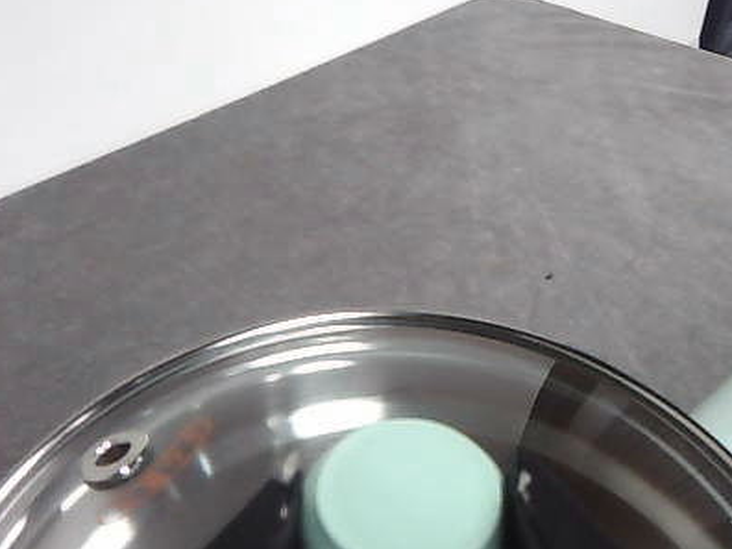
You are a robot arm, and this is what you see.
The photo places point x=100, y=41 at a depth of 0.532m.
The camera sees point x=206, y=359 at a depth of 0.191m.
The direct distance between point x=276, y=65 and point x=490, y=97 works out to 0.167m.
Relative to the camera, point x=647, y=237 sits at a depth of 0.503m.
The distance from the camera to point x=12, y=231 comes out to 0.492m.
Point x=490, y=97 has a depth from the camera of 0.648m.
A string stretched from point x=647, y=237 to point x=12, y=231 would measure 0.373m.
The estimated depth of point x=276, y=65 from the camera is 0.654m.
